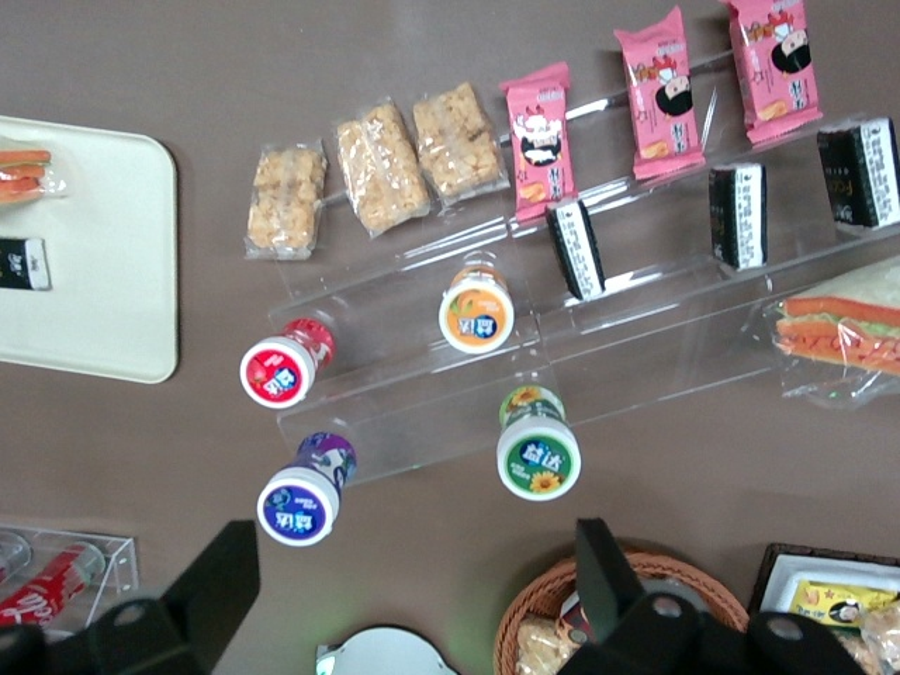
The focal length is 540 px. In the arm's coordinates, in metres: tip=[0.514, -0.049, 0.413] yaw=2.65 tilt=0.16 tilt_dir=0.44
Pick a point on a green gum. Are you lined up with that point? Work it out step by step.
Green gum: at (540, 457)
Going straight down, the gripper lands at: (476, 324)
Error right in the picture: about 0.044 m
Error up in the picture: about -0.076 m
Picture right, in the arm's axes = (cos(yaw), sin(yaw)) = (cos(2.65), sin(2.65)) = (-0.882, 0.472)
Picture up, in the arm's axes = (-sin(yaw), cos(yaw)) = (-0.472, -0.882)
Move = error right * picture right + error up * picture up = 0.044 * (-0.882, 0.472) + (-0.076) * (-0.472, -0.882) = (-0.003, 0.088) m
Target = tip + move = (0.514, -0.049) + (-0.003, 0.088) = (0.511, 0.039) m
Length of the move = sqrt((-0.003)^2 + 0.088^2) = 0.088 m
Lined up (within 0.02 m)? 0.088 >= 0.02, so no
